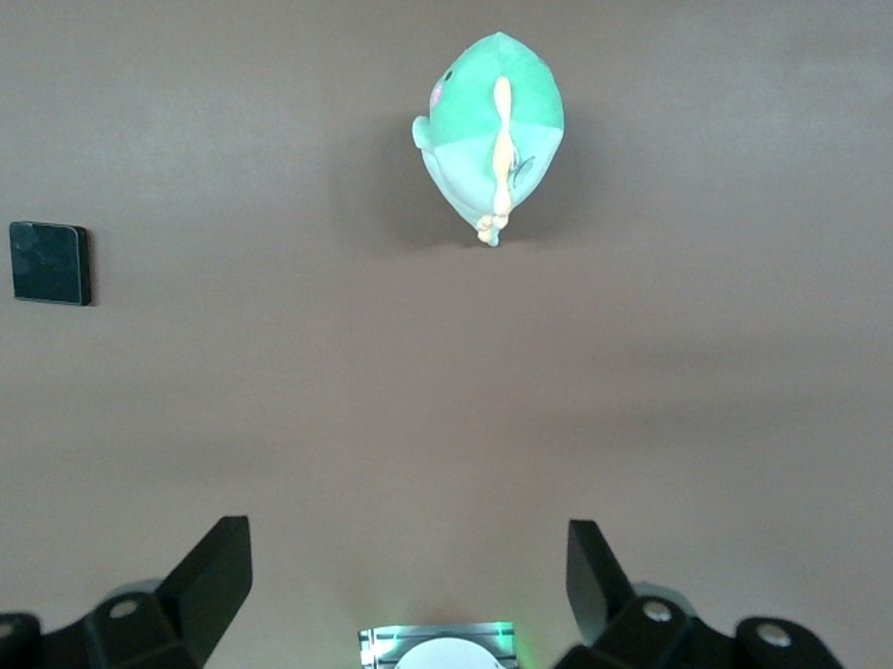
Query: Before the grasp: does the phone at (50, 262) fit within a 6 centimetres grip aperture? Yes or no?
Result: No
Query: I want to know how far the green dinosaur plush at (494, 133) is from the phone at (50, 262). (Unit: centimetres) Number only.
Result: 50
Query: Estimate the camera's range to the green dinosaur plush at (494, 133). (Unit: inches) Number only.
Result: 15
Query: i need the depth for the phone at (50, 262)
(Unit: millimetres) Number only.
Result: 567
